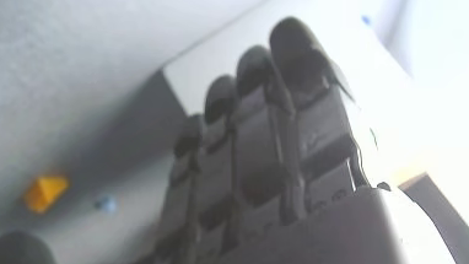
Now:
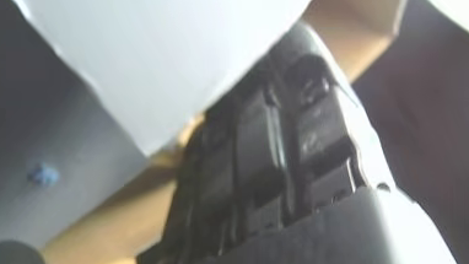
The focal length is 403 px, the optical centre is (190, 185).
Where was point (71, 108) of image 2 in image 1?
[151, 166]
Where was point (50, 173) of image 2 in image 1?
[111, 204]
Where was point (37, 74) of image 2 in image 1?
[148, 143]
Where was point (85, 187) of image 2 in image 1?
[122, 217]
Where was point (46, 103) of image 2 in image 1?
[140, 160]
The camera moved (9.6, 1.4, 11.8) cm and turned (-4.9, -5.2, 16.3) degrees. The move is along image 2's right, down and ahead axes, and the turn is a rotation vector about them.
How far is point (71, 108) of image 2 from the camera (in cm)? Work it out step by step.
In image 1: (151, 166)
Lens distortion: small
Without the rotation = (151, 166) rotated by (4.9, 5.2, -16.3) degrees = (178, 138)
Parallax in x = 178 − 71 = 107 px
Pixels from centre = 178 − 190 = -12 px
Depth = (focal length × move right − pixels from centre × move ahead) / parallax = (403 × 9.6 − (-12) × 11.8) / 107 = (3868.8 − (-141.6)) / 107 = 4010.4 / 107 = 37.5 cm
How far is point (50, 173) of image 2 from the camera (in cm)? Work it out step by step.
In image 1: (111, 204)
Lens distortion: small
Without the rotation = (111, 204) rotated by (4.9, 5.2, -16.3) degrees = (152, 186)
Parallax in x = 152 − 50 = 102 px
Pixels from centre = 152 − 190 = -38 px
Depth = (focal length × move right − pixels from centre × move ahead) / parallax = (403 × 9.6 − (-38) × 11.8) / 102 = (3868.8 − (-448.4)) / 102 = 4317.2 / 102 = 42.3 cm
